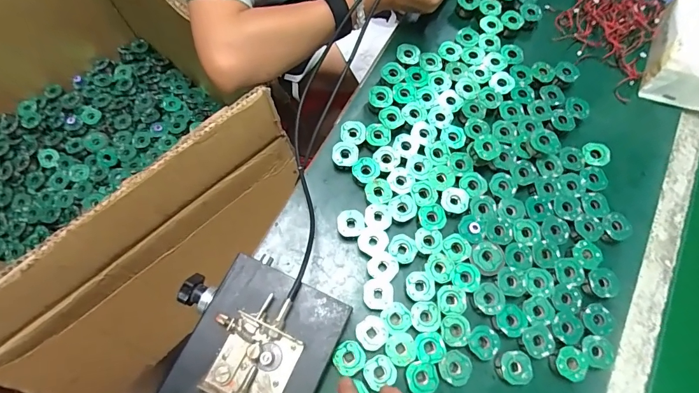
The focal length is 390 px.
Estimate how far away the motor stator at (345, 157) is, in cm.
46.4
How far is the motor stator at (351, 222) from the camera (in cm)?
44.2
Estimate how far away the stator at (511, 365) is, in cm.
39.2
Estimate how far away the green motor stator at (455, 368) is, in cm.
38.6
